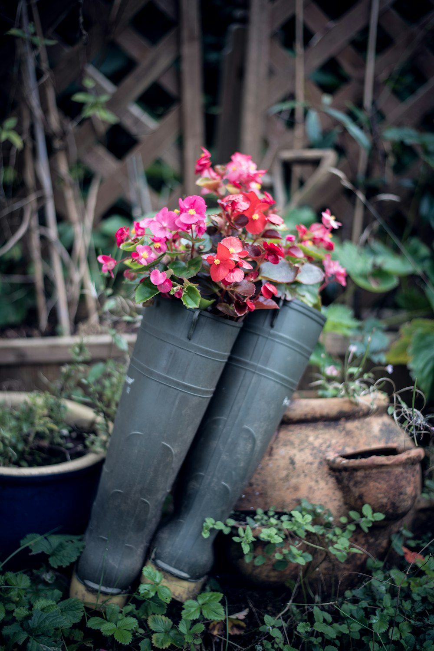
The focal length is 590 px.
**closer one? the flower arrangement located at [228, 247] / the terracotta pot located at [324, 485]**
the flower arrangement

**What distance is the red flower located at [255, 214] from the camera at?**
723 millimetres

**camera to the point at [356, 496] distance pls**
781 millimetres

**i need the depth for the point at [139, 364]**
749 millimetres

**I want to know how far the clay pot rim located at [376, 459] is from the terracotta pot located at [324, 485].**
78 millimetres

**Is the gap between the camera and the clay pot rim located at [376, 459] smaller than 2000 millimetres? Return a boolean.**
true

